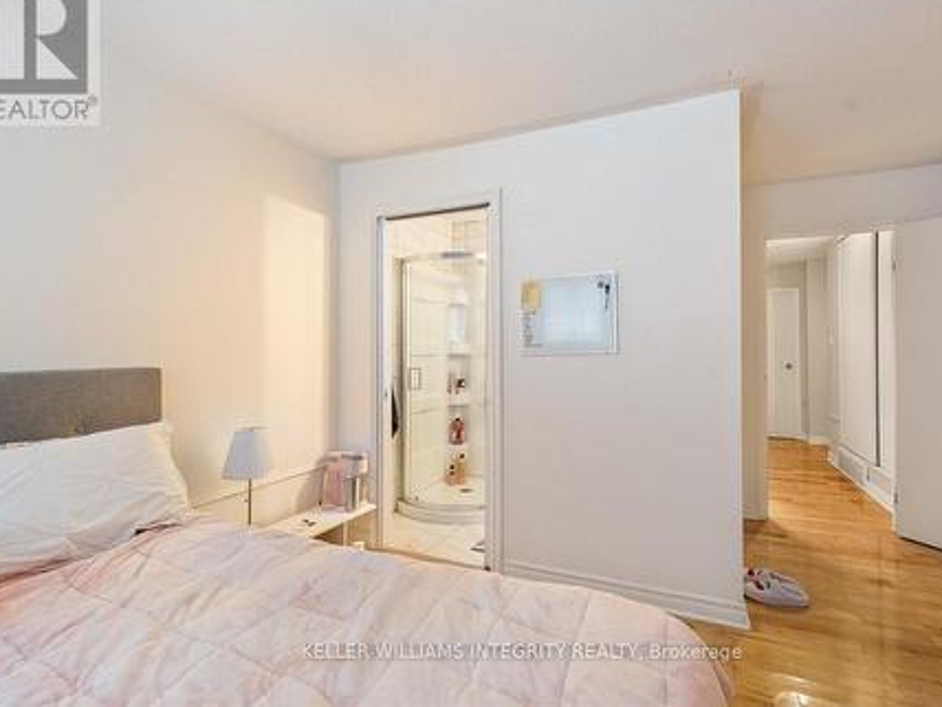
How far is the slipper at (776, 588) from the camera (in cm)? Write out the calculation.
Opposite edges: (743, 581), (809, 598)
Real size parallel to the image plane ≈ 33.1 cm
Apparent size = √((809 - 743)² + (598 - 581)²) = 68 px
Focal length ≈ 450 px
Distance = focal length × real size / apparent size = 450 × 33.1 / 68 = 219.0 cm
